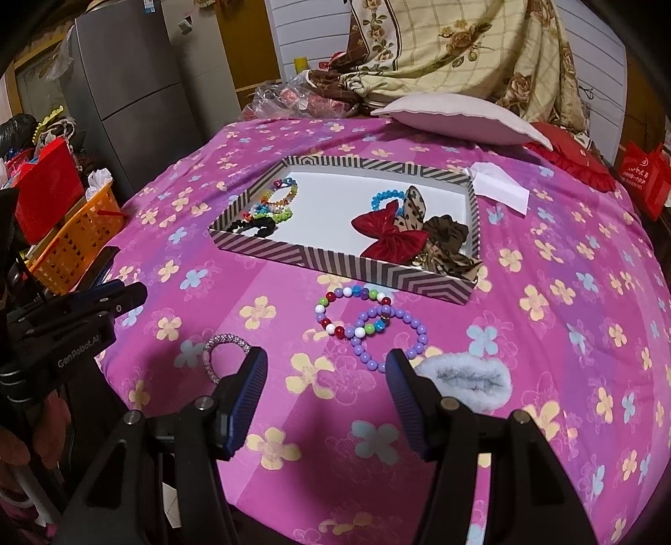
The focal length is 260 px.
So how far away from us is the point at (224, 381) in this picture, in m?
Around 0.089 meters

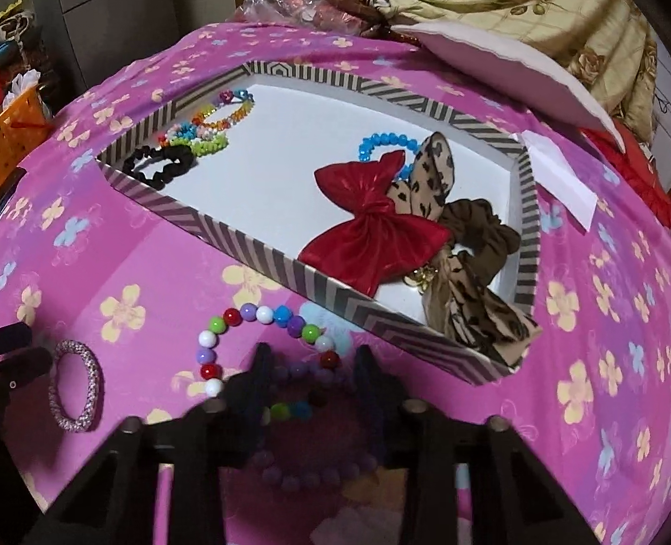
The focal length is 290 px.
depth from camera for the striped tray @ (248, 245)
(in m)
Around 0.133 meters

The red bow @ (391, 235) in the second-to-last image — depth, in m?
Around 0.280 meters

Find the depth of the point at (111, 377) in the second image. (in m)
Around 0.119 meters

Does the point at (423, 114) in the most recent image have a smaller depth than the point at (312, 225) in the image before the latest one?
Yes

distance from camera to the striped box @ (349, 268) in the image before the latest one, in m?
Around 0.264 meters

